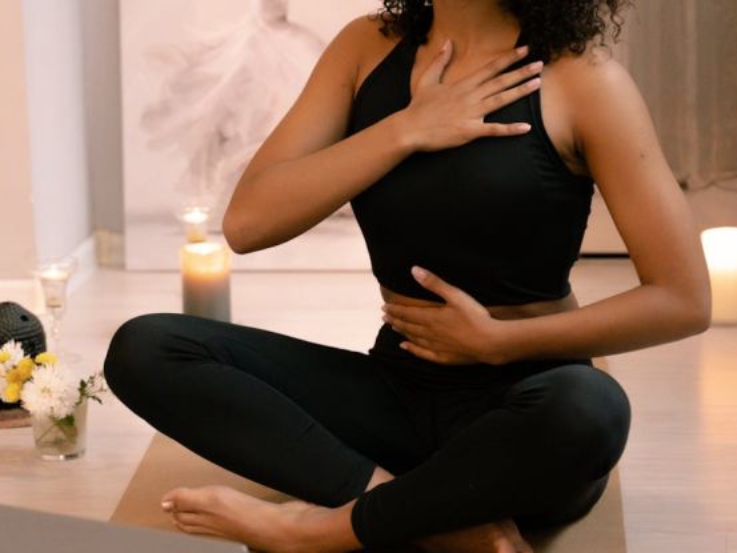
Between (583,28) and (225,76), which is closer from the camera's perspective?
(583,28)

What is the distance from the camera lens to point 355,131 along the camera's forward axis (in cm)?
201

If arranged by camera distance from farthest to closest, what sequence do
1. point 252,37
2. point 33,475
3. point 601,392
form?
point 252,37, point 33,475, point 601,392

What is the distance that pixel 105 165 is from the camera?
3808 mm

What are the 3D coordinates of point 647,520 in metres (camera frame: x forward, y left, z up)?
(2.17, -0.39, -0.34)

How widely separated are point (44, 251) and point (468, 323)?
5.80ft

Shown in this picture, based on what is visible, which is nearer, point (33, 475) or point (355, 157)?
point (355, 157)

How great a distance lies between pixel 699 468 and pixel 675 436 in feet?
0.49

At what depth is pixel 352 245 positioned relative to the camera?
3.69m

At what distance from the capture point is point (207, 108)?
361 centimetres

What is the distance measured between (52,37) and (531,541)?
6.39 feet

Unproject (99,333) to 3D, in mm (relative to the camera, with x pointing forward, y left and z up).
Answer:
(3173, 551, -117)

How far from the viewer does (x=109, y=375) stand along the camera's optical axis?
6.62ft

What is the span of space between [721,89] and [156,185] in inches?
52.8

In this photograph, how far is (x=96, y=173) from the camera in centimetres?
380

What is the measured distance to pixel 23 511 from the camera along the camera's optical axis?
1.32 m

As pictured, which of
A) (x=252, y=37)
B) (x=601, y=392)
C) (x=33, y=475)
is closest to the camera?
(x=601, y=392)

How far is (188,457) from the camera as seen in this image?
234 centimetres

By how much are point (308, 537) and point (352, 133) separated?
0.53 m

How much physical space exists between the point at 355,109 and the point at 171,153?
1.68 m

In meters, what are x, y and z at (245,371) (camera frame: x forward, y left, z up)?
(2.02, 0.16, -0.12)

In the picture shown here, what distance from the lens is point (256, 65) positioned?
3.58 metres

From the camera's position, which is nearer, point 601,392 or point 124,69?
point 601,392
